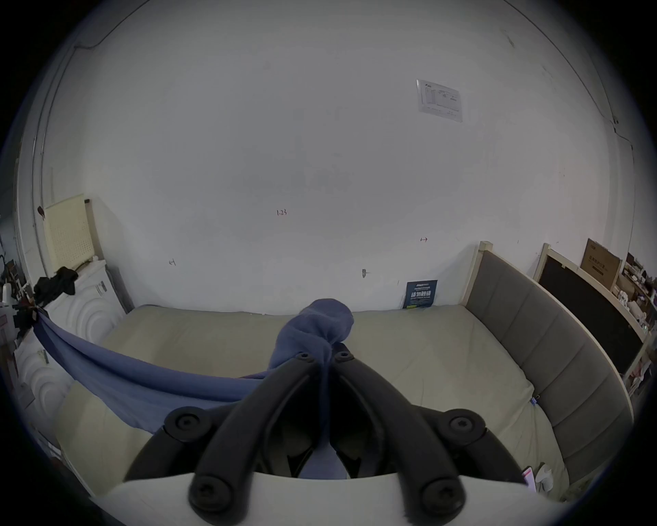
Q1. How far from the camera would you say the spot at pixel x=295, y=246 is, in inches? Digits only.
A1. 31.6

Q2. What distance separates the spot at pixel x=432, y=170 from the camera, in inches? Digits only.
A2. 26.7

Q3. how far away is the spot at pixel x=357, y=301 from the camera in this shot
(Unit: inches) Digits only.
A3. 36.5

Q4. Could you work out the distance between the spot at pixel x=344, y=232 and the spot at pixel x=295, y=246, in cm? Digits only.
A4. 21.3

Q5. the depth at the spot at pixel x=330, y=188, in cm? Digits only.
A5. 71.1

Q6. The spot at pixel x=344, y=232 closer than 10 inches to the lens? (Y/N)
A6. N.

